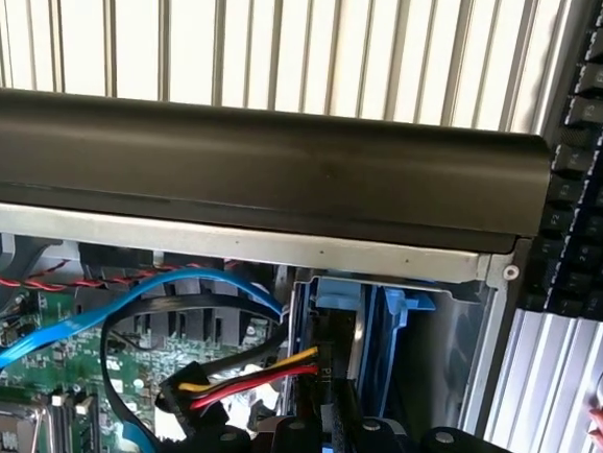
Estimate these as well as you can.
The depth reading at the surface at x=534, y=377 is 0.33 metres.
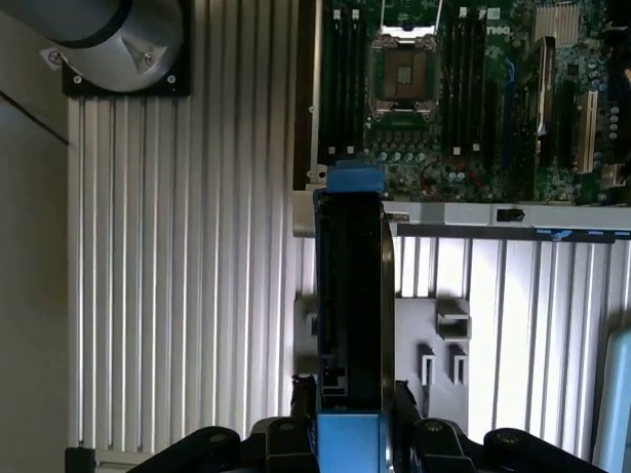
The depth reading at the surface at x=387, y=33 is 0.45 metres.
